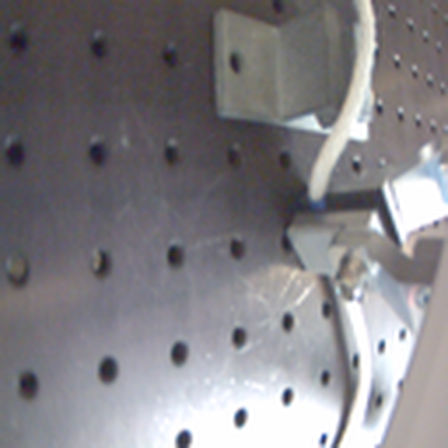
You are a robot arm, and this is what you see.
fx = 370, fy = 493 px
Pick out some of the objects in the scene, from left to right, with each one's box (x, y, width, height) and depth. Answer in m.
metal angle bracket: [214, 4, 143, 129]; 0.132 m
white plastic part: [308, 0, 66, 203]; 0.126 m

